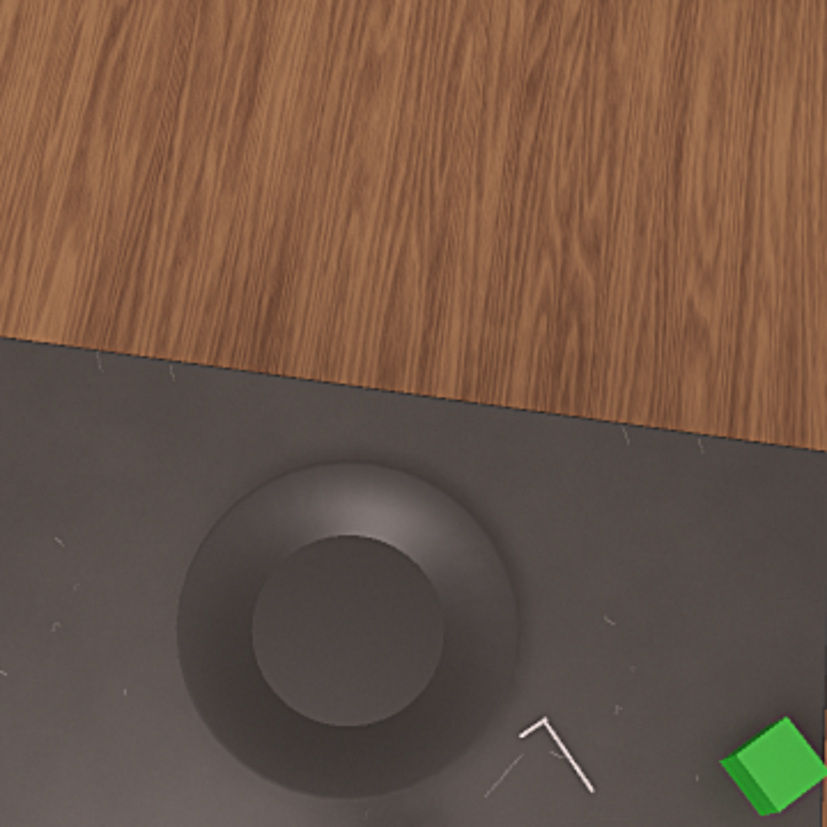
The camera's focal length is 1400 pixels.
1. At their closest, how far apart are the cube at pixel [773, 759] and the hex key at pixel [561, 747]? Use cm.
7.3
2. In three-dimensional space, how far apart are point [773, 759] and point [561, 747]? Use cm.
11.4
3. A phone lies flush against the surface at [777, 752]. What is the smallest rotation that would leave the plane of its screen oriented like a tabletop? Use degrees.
0
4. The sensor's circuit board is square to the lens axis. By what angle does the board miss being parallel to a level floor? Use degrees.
19
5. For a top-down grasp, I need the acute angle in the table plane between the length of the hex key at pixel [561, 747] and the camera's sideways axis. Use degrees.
56
